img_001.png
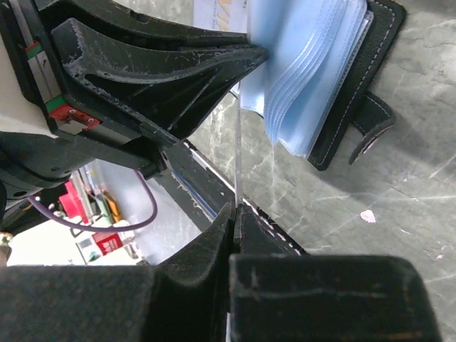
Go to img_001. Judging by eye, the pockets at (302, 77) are 17.1 cm from the camera.
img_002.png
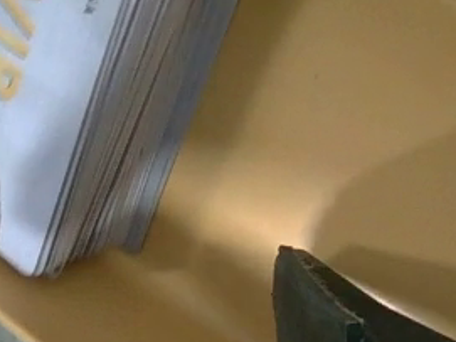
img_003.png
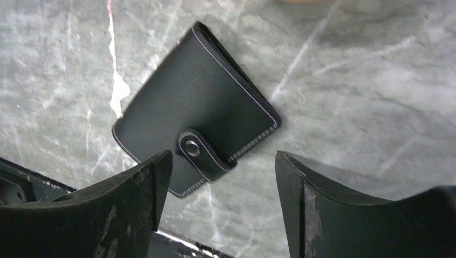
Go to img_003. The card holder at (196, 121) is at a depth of 14.5 cm.
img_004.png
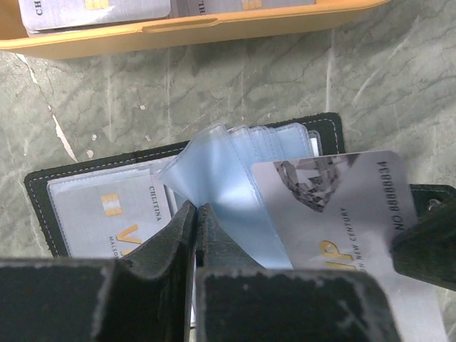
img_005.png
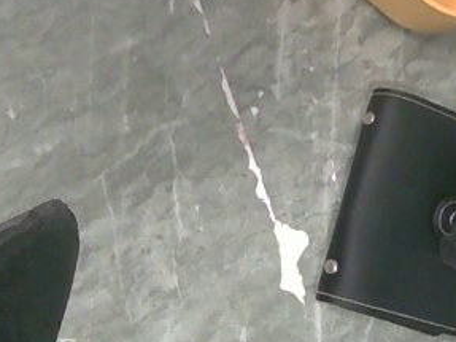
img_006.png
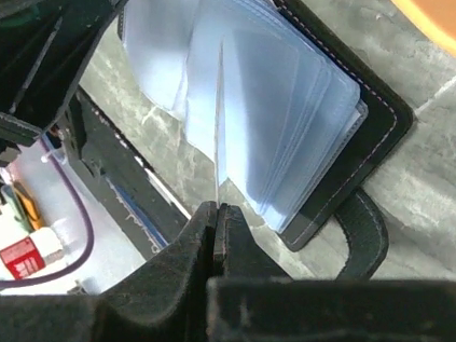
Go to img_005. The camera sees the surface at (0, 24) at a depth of 30.0 cm.
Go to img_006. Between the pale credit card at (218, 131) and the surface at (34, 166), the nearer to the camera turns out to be the pale credit card at (218, 131).
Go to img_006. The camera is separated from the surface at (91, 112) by 37.5 cm.
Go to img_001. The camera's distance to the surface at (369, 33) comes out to 14.4 cm.
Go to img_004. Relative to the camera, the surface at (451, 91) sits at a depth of 15.2 cm.
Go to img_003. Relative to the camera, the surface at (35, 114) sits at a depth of 22.4 cm.
